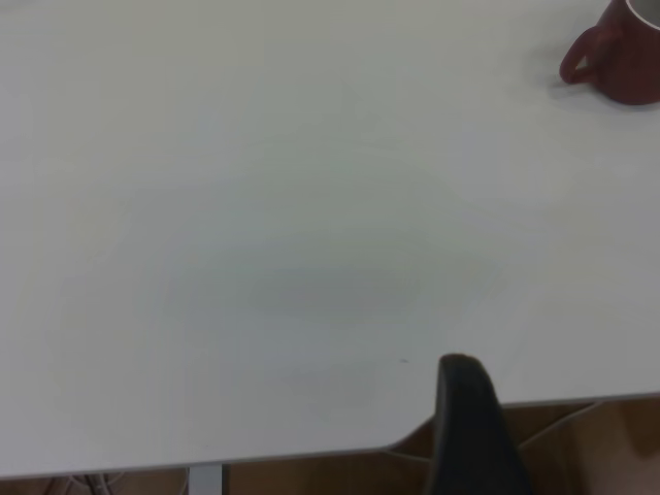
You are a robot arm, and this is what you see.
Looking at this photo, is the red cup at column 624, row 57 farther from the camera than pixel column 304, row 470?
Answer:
No
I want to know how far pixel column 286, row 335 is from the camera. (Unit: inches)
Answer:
19.1
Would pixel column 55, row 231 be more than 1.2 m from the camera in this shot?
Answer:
No
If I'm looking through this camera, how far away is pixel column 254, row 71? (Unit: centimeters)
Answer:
60.0
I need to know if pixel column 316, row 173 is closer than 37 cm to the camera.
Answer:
No
